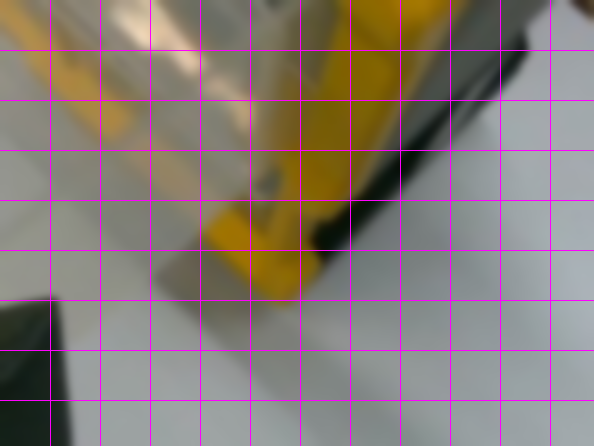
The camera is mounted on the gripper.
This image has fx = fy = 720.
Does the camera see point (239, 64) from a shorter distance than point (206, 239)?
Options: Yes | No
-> Yes
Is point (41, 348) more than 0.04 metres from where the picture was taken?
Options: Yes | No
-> Yes
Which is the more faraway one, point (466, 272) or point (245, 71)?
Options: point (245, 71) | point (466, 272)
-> point (466, 272)
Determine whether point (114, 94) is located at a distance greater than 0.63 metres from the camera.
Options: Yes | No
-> No
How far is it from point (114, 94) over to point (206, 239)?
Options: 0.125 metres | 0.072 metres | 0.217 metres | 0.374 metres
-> 0.072 metres
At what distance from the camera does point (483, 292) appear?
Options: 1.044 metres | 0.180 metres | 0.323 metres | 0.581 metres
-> 0.323 metres
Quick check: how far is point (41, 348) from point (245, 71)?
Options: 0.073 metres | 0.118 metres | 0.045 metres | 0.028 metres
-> 0.073 metres
